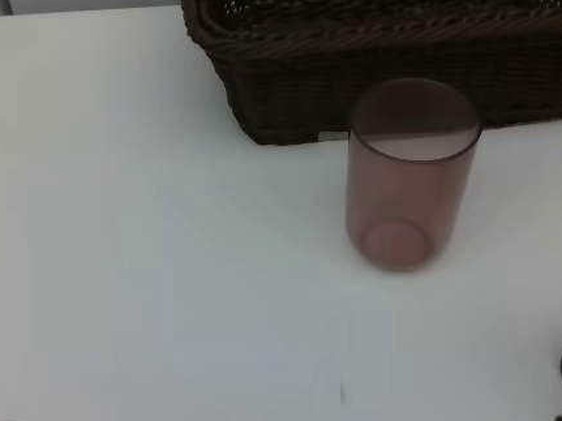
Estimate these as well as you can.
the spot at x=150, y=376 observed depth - 0.433 m.
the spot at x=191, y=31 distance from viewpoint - 0.493 m.
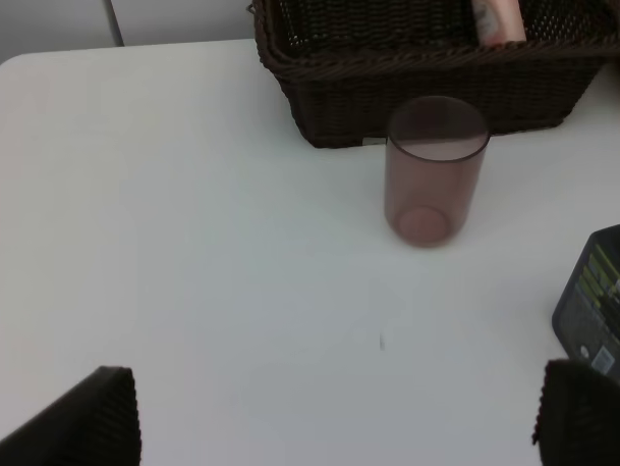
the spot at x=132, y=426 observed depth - 0.109 m.
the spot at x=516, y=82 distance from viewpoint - 0.502 m.
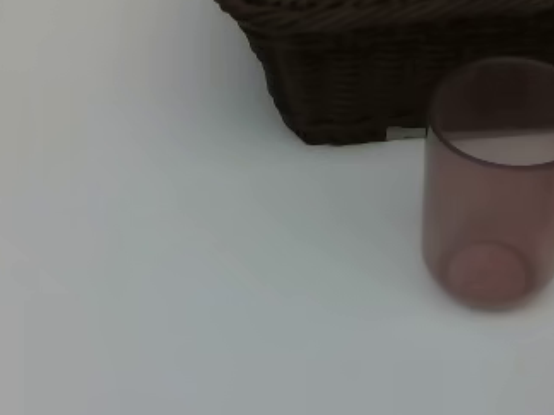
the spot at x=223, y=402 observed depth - 0.450 m.
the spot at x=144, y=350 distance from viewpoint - 0.471 m.
